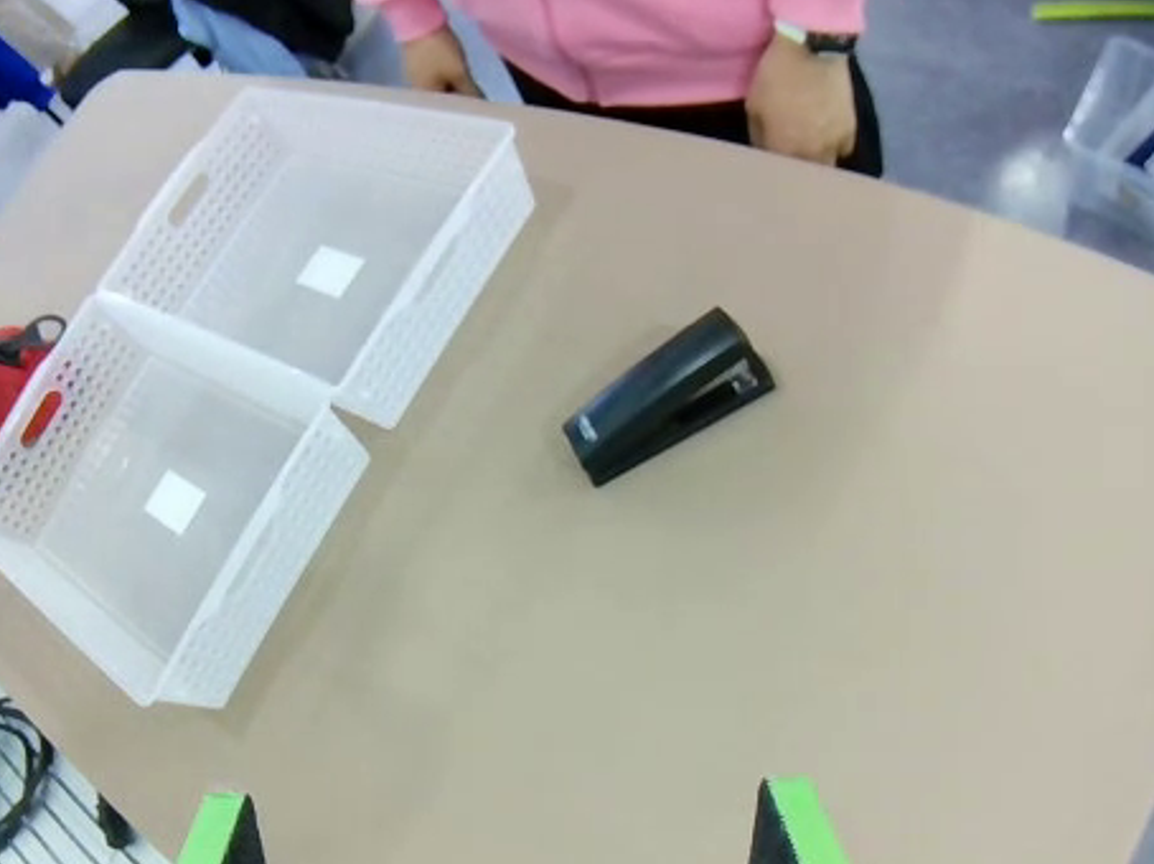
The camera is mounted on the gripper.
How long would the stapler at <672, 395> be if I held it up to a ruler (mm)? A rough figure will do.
113 mm.
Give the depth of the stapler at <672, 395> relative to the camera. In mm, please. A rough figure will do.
479 mm.
